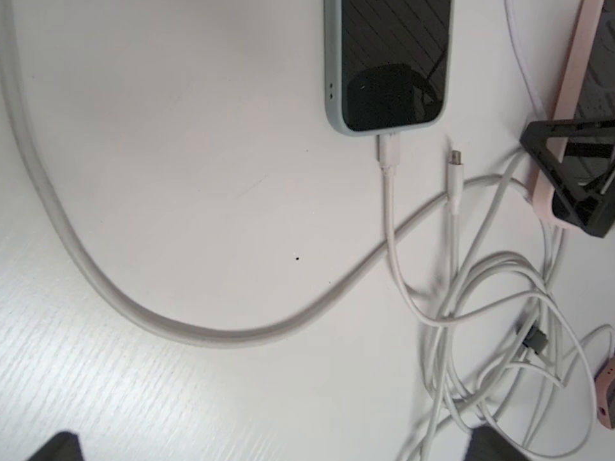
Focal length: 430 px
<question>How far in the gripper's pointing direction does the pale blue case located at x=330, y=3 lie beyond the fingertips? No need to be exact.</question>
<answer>15cm</answer>
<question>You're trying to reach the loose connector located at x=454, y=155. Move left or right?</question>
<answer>right</answer>
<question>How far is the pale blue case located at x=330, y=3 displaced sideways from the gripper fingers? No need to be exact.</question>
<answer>2cm right</answer>
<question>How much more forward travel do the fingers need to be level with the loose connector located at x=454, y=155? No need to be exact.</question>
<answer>18cm</answer>
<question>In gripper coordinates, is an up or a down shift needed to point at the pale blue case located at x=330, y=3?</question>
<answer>up</answer>
